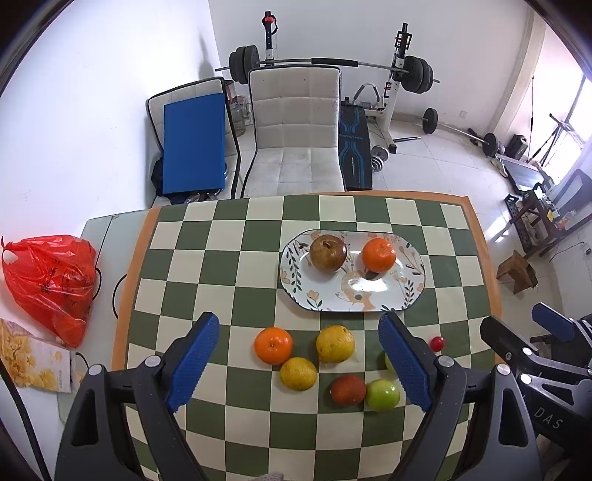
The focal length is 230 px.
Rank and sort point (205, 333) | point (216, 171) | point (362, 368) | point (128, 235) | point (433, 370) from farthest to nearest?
point (216, 171) > point (128, 235) > point (362, 368) > point (205, 333) > point (433, 370)

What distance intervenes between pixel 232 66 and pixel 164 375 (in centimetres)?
170.6

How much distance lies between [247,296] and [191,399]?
0.747ft

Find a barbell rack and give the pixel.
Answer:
(398, 74)

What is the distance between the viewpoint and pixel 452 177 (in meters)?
1.533

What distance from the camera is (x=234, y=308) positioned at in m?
0.394

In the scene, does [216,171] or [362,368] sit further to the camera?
[216,171]

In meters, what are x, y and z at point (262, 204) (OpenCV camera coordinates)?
(-0.079, -0.104, 0.496)

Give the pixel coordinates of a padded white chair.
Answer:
(296,130)

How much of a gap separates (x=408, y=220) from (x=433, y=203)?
107mm

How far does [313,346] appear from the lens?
0.361 m

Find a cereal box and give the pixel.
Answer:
[33, 359]

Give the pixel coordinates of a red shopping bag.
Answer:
(52, 285)

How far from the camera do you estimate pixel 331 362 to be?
0.321 metres

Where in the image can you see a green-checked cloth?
(237,259)

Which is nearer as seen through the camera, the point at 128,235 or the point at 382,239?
the point at 382,239

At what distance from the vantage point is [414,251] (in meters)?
0.404

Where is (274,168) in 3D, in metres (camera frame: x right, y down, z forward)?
(-0.105, -0.371, 0.966)

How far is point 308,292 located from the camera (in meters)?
0.395

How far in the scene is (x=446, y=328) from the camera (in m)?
0.357

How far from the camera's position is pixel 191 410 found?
30.3 centimetres

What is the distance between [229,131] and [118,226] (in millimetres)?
677
